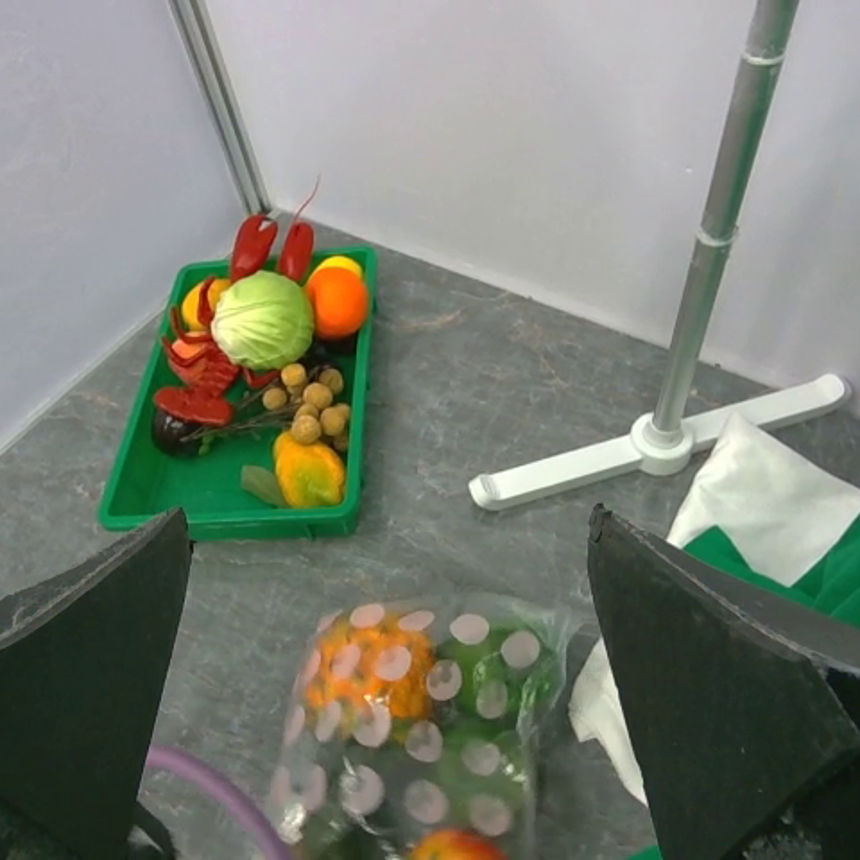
Where along the depth axis is the bag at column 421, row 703, counting from the camera? No need to be exact. Tell me briefly.
Answer:
The camera is 45 cm from the bag.
side-to-side offset of the bag from fingertips
No need to be exact. Tell me briefly.
Answer:
2 cm to the right, roughly.
